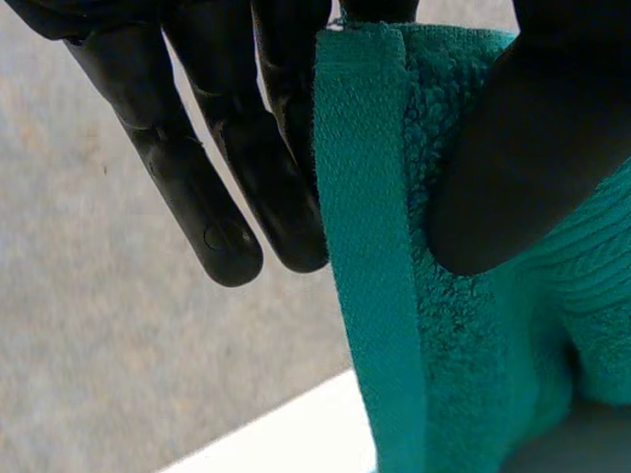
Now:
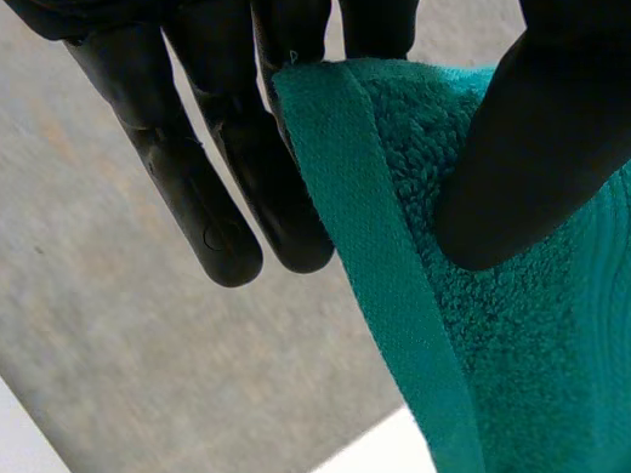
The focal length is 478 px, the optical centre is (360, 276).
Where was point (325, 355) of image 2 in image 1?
[224, 328]
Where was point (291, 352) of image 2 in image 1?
[185, 318]
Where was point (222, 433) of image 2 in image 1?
[89, 402]
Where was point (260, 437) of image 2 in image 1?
[135, 411]
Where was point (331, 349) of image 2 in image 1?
[232, 322]
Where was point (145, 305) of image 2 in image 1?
[12, 240]
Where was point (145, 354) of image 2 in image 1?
[4, 298]
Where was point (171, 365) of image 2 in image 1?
[36, 315]
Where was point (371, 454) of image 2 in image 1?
[258, 441]
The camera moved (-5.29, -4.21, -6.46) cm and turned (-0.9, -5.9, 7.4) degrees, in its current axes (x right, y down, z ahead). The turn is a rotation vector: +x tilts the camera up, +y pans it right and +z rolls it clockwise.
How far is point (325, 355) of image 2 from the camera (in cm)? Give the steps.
In image 1: (224, 328)
Lens distortion: small
With the camera's turn undone = (224, 328) rotated by (0.9, 5.9, -7.4) degrees = (283, 333)
Parallax in x = 283 - 325 = -42 px
Pixels from centre = 283 - 360 = -77 px
Depth = (focal length × move right - pixels from centre × move ahead) / parallax = (478 × (-5.29) - (-77) × (-6.46)) / (-42) = (-2528.62 - 497.42) / (-42) = -3026.04 / (-42) = 72.0 cm
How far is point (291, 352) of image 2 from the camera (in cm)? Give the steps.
In image 1: (185, 318)
Lens distortion: small
With the camera's turn undone = (185, 318) rotated by (0.9, 5.9, -7.4) degrees = (245, 328)
Parallax in x = 245 - 291 = -46 px
Pixels from centre = 245 - 360 = -115 px
Depth = (focal length × move right - pixels from centre × move ahead) / parallax = (478 × (-5.29) - (-115) × (-6.46)) / (-46) = (-2528.62 - 742.9) / (-46) = -3271.52 / (-46) = 71.1 cm
